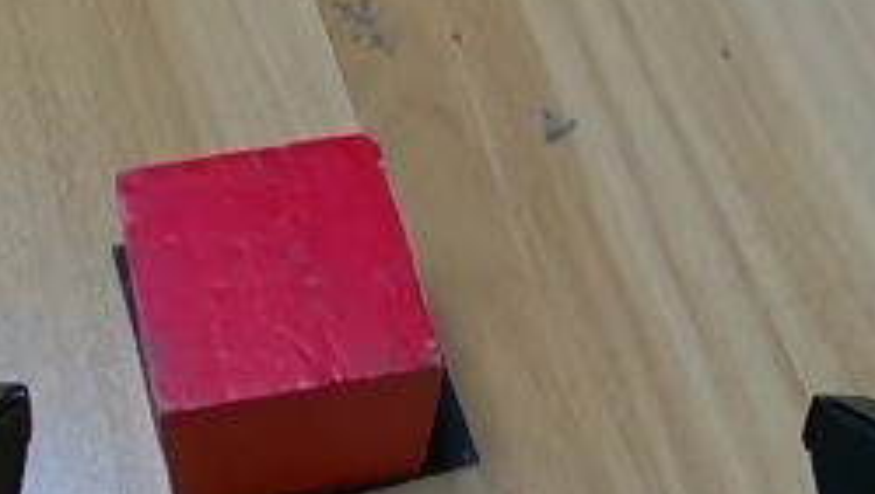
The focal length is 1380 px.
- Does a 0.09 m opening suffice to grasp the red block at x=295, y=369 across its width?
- yes
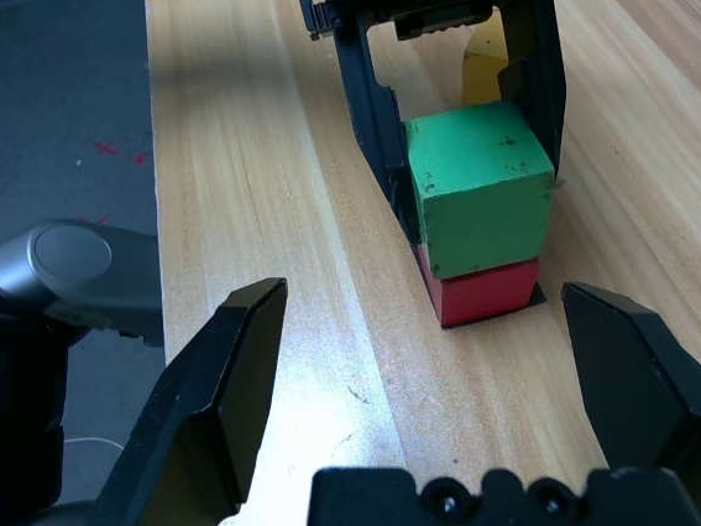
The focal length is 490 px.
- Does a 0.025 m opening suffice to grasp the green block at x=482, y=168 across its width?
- no
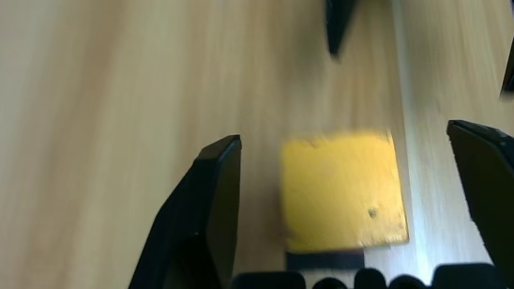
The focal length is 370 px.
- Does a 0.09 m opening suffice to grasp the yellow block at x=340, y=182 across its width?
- yes
